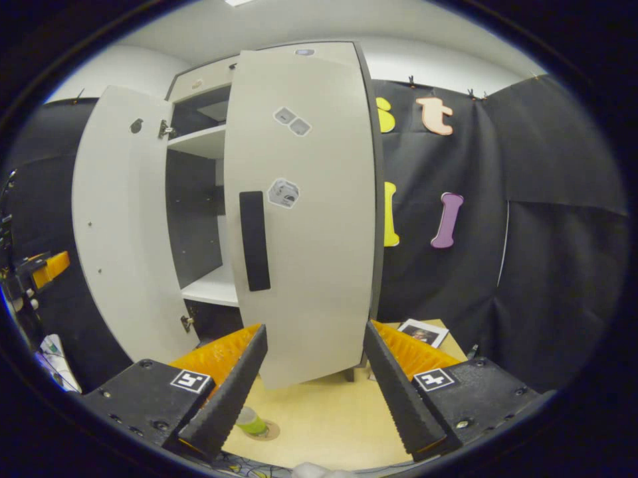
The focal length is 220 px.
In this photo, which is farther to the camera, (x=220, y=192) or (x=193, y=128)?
(x=220, y=192)

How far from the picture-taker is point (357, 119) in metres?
0.306

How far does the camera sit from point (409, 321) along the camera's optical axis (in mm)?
683

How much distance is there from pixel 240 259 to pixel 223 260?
50.9 cm

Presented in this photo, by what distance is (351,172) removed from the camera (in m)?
0.320

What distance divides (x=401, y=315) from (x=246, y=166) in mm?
1047

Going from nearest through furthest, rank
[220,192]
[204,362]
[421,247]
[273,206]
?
1. [204,362]
2. [273,206]
3. [220,192]
4. [421,247]

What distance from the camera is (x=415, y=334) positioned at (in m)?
0.601

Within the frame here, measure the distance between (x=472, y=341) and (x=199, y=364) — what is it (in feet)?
4.890

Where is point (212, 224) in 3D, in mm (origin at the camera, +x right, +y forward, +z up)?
(-351, 647, 58)

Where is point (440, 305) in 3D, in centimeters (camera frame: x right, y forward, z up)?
(64.3, 93.7, -38.9)

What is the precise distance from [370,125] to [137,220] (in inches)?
20.01

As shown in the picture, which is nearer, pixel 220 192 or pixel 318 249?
pixel 318 249

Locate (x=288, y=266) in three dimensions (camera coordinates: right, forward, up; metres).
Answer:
(-0.044, 0.300, -0.045)

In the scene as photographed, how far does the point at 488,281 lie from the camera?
839 mm

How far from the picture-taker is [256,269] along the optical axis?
261 millimetres

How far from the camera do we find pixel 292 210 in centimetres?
28.8

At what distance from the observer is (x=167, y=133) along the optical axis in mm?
366

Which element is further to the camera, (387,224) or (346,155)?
(387,224)

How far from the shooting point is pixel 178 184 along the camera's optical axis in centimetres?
45.7

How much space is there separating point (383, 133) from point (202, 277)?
0.934 metres

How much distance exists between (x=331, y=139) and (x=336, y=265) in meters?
0.226

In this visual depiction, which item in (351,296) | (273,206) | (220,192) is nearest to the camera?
(273,206)
